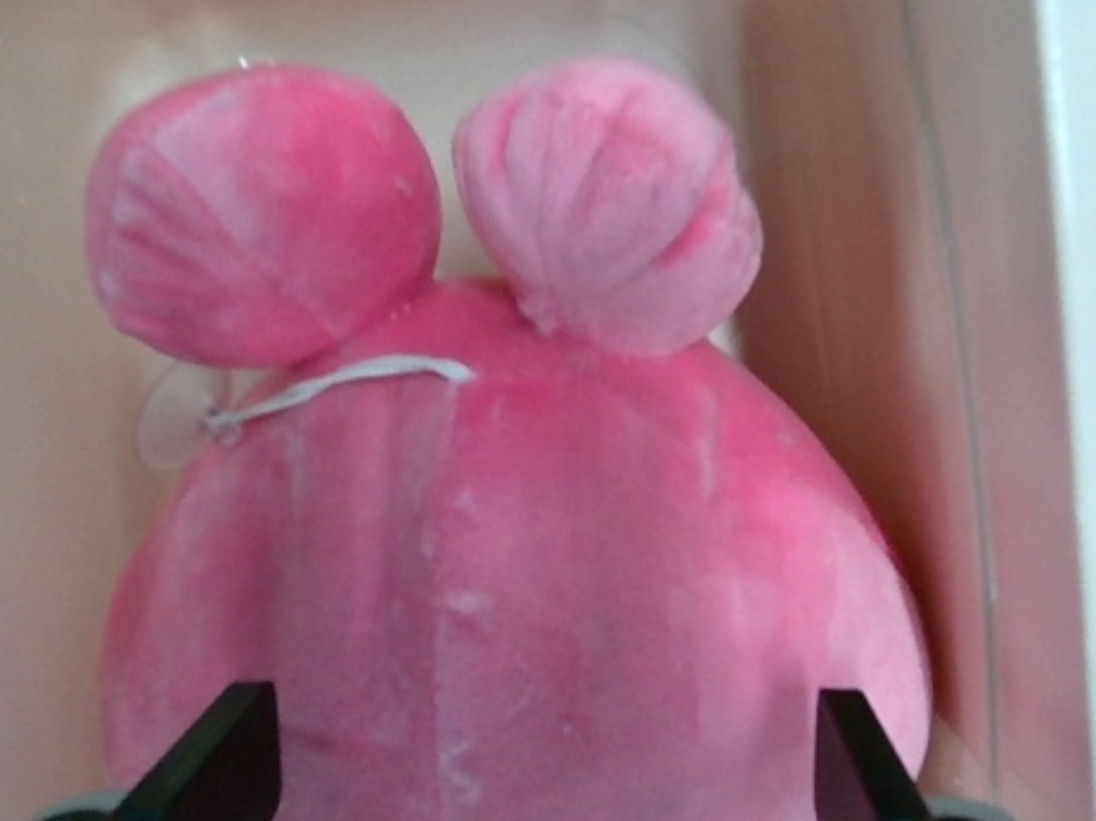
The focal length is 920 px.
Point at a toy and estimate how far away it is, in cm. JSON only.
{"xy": [545, 573], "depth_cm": 16.6}
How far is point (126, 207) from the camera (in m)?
0.164
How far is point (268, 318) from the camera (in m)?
0.176
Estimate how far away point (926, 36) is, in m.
0.171
